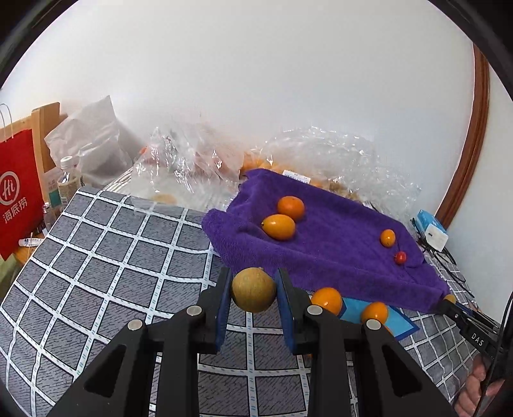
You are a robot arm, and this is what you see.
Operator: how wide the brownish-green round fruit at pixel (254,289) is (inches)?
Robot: 1.0 in wide.
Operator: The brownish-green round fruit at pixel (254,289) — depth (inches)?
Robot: Maybe 3.9 in.
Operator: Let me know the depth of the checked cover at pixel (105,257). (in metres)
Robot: Somewhere near 0.157 m.
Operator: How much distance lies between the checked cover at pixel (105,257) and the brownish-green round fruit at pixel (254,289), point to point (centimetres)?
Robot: roughly 16.1 cm
